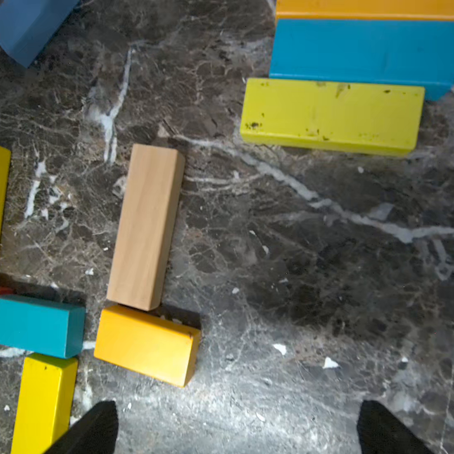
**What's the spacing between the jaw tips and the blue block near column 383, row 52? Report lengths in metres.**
0.171 metres

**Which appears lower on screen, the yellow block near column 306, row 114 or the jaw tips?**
the jaw tips

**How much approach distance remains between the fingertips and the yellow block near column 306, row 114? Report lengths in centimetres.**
10.2 centimetres

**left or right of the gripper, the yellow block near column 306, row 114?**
right

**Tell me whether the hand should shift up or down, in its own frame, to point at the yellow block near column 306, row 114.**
up

